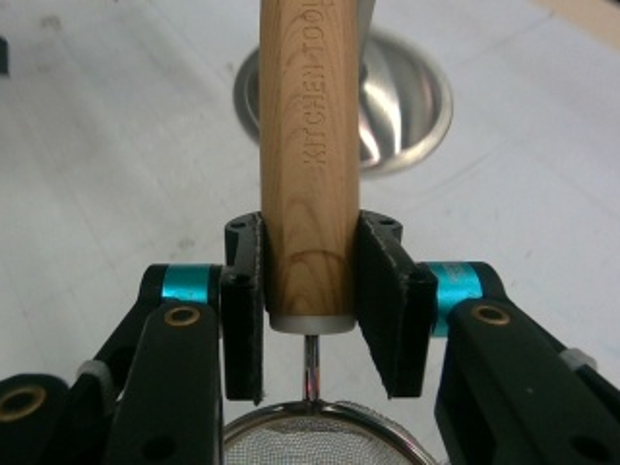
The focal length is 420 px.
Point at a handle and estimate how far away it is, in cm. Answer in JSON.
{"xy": [309, 138], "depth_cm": 8.7}
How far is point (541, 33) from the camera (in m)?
0.322
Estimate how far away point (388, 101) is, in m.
0.276
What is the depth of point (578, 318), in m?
0.211
